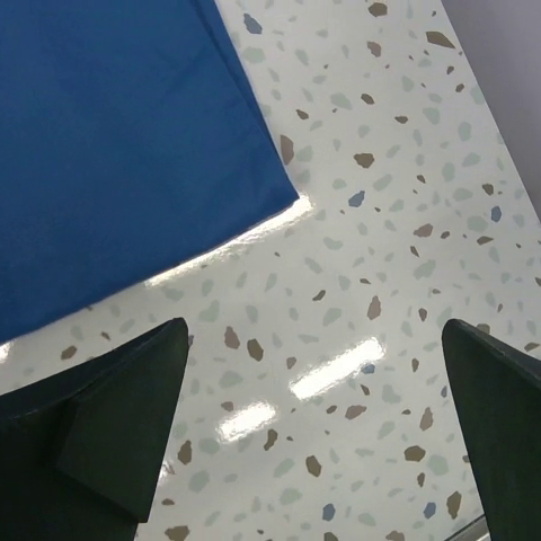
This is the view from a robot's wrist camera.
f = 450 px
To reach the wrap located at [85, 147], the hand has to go left.
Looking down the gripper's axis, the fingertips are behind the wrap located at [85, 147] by nine inches.
